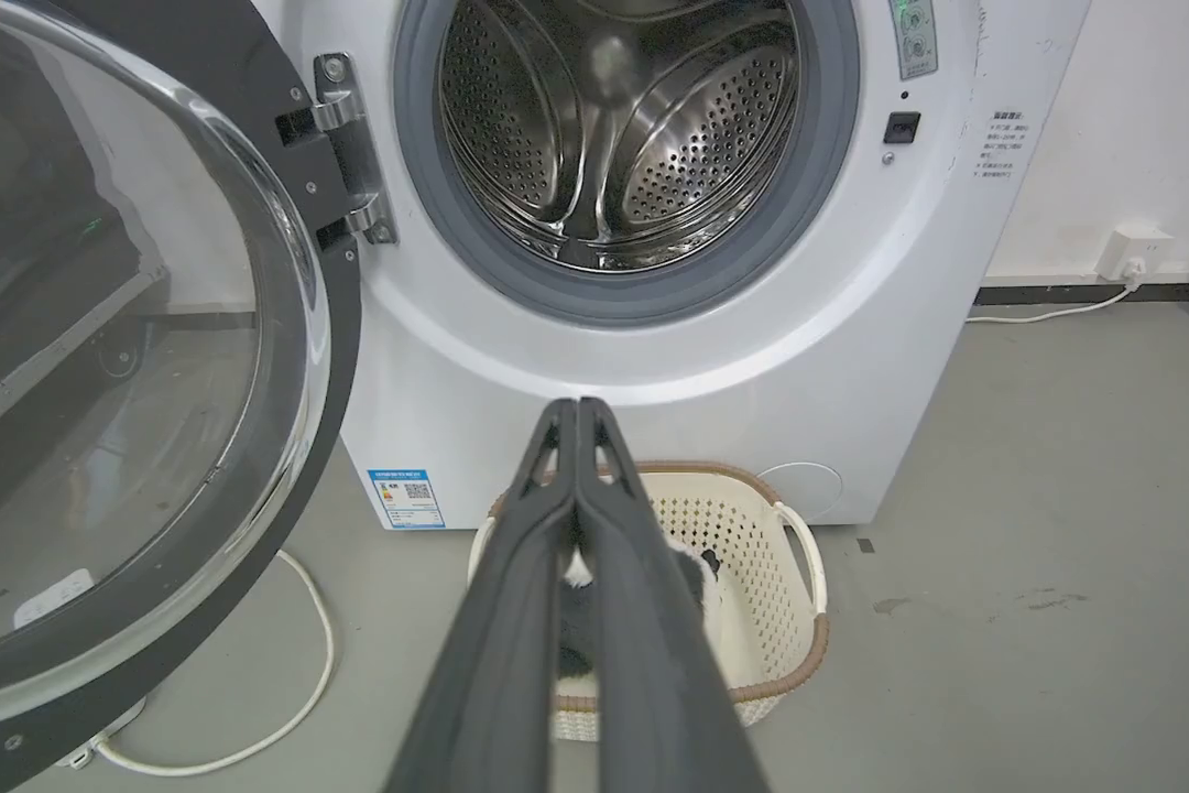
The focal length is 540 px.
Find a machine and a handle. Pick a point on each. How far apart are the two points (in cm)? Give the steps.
Machine: at (520, 249), depth ≈ 47.8 cm
Handle: at (784, 510), depth ≈ 51.5 cm
Gap in the image plane ≈ 34.7 cm
Depth gap = 51.5 - 47.8 = 3.7 cm
Total distance = √(gap in the image plane² + depth gap²) = √(34.7² + 3.7²) = 34.9 cm
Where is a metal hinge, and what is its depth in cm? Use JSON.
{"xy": [338, 111], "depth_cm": 37.4}
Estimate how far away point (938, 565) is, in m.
0.63
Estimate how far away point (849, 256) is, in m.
0.45
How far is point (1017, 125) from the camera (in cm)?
36.2
